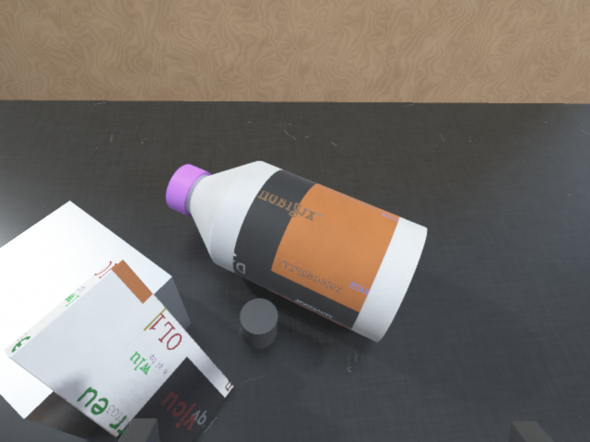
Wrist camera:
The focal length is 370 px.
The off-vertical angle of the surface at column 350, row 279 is 44 deg.
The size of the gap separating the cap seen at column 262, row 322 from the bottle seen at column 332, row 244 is 0.6 cm.
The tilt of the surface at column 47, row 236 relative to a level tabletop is 0 deg.
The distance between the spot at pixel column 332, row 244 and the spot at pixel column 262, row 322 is 5.7 cm.
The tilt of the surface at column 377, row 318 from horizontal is 68 deg.
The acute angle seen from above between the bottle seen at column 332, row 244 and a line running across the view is 26 deg.
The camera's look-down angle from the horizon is 53 deg.
